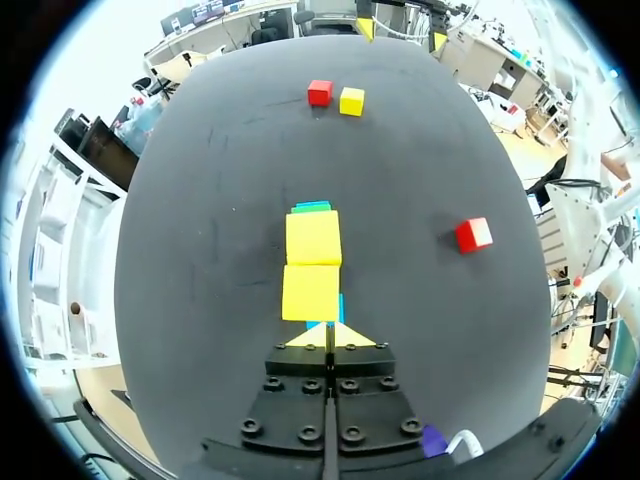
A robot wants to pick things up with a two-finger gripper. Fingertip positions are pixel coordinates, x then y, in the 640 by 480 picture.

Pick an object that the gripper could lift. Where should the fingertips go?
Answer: [[333, 104], [369, 108]]

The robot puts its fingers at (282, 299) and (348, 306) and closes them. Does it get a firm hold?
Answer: Yes

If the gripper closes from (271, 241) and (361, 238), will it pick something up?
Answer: Yes

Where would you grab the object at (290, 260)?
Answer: [[278, 270], [354, 270]]

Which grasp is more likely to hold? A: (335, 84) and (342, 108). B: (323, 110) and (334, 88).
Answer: B

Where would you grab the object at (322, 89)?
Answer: [[304, 96], [337, 99]]

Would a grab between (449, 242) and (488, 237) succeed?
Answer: Yes

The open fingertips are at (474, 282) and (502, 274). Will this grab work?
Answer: No

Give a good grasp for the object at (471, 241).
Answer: [[469, 216], [477, 261]]

